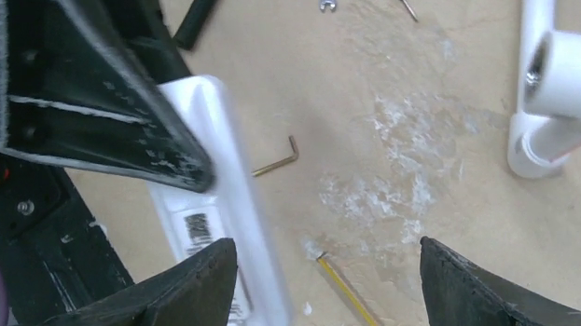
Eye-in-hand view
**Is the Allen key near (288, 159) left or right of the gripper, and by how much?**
Left: 3.6cm

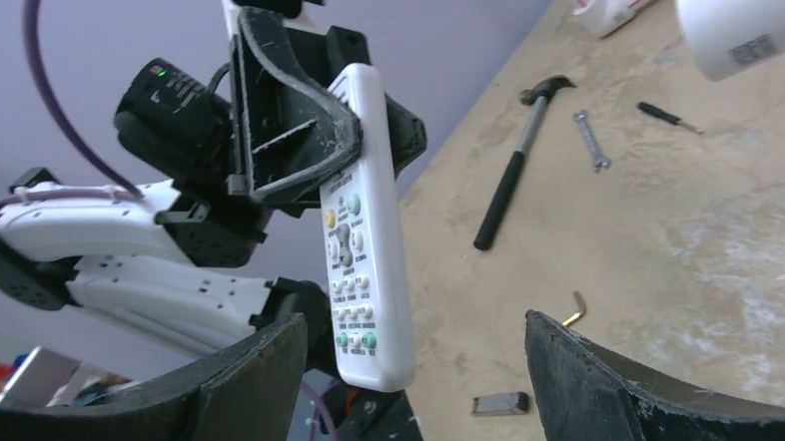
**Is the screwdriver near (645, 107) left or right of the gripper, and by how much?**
Right: 20.5cm

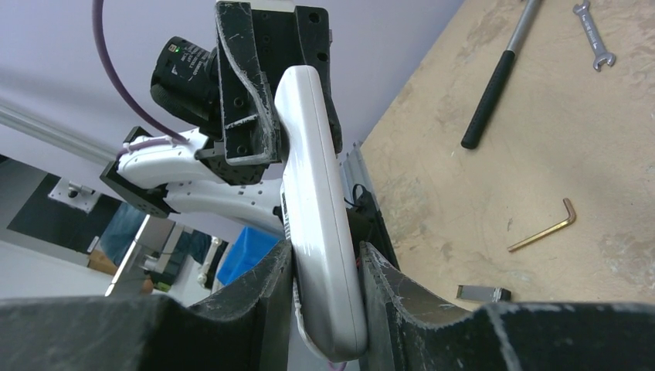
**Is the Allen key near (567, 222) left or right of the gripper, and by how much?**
Right: 18.6cm

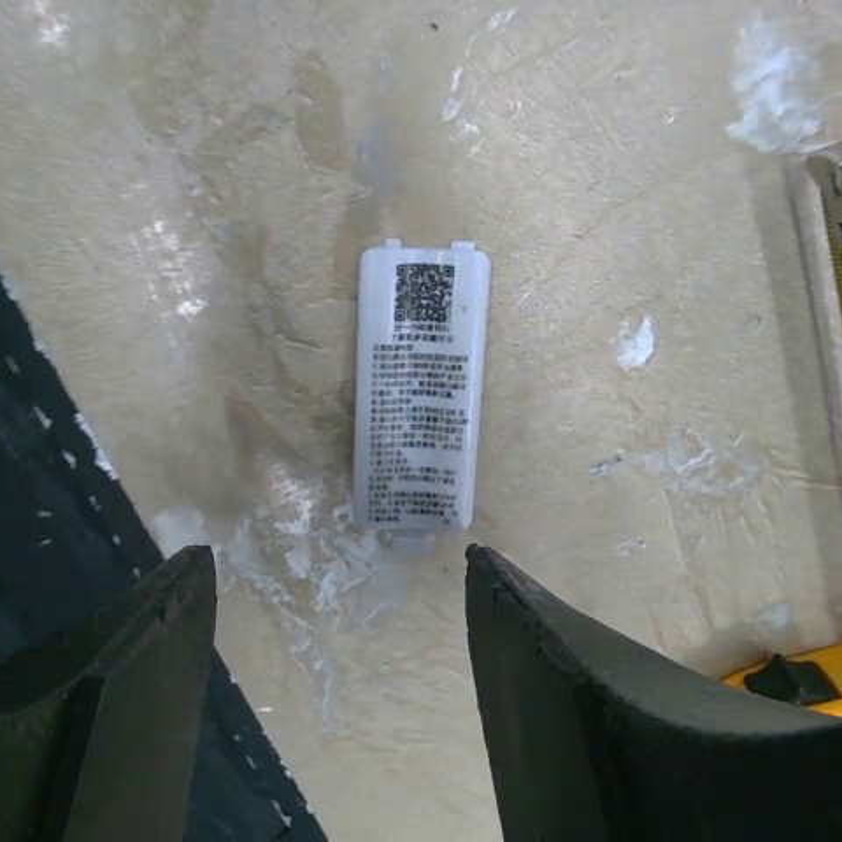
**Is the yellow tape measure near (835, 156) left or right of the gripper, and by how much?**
Right: 8.1cm

